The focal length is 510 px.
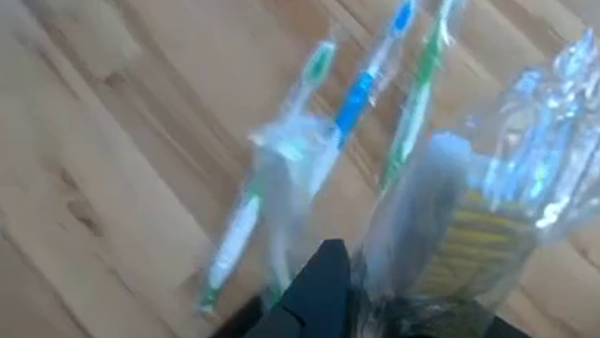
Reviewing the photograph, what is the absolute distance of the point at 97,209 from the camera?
1.045ft

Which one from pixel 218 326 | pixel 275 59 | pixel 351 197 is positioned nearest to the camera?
pixel 218 326

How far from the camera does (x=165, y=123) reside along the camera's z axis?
33.6 centimetres

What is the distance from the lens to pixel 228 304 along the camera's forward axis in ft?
0.994

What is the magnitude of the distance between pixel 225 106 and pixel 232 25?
62 mm

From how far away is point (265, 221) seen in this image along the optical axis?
0.317 m

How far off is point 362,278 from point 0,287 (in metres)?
0.289

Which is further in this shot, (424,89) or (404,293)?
(424,89)

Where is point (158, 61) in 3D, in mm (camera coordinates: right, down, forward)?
(-97, -74, 349)

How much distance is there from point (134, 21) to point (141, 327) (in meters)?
0.208

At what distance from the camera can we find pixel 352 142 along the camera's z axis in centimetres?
33.5

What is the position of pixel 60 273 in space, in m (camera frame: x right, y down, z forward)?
(-0.144, 0.063, 0.307)

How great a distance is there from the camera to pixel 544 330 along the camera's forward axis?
30.3cm

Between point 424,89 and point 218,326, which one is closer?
point 218,326

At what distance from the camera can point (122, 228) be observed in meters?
0.316

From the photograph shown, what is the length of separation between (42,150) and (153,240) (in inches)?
3.76

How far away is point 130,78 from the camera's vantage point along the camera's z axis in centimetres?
34.5

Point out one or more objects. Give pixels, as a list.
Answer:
- wrapped toothbrush (485, 209)
